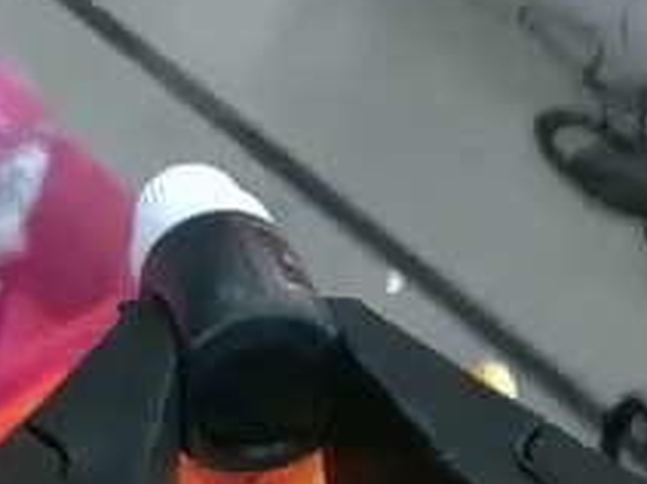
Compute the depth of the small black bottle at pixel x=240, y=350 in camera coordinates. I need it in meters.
0.095 meters.
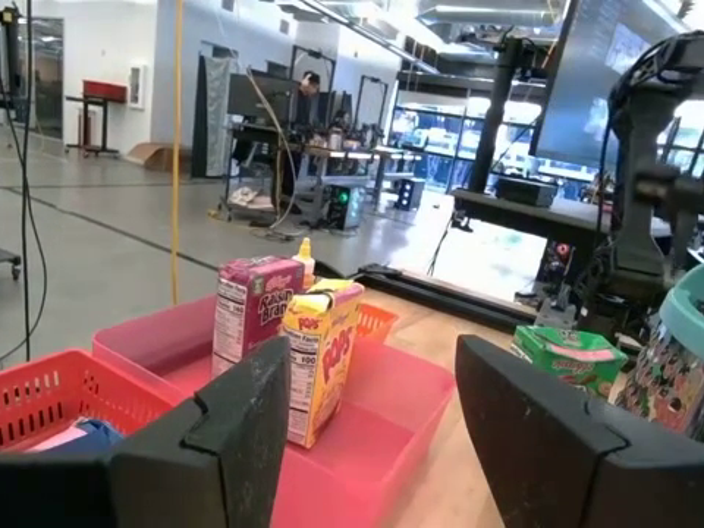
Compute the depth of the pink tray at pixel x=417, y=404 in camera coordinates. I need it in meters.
0.429 meters.
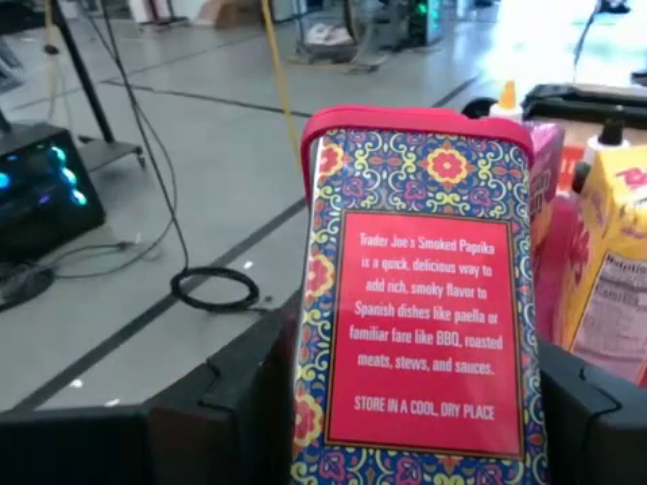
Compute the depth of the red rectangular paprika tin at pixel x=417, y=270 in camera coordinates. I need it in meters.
0.072 meters.
